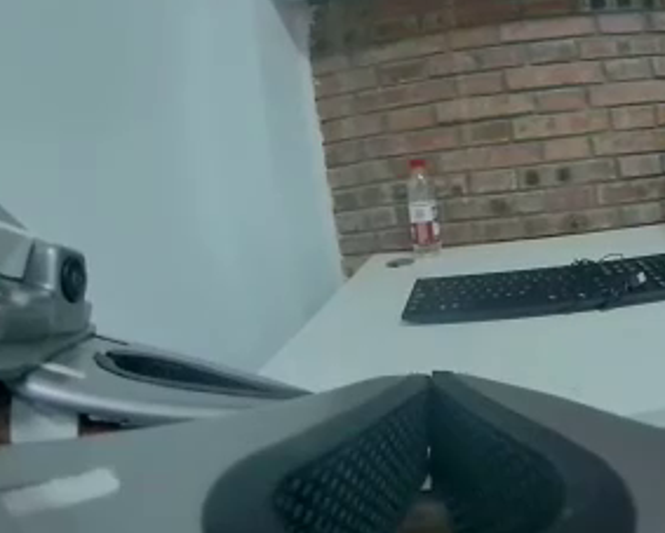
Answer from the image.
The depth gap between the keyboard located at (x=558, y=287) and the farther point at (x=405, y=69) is 12.4 in.
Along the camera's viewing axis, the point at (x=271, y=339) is 32.8 in out.
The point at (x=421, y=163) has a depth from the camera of 29.2 in.
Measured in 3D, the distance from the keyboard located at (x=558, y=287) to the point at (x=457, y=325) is 6.1 in.
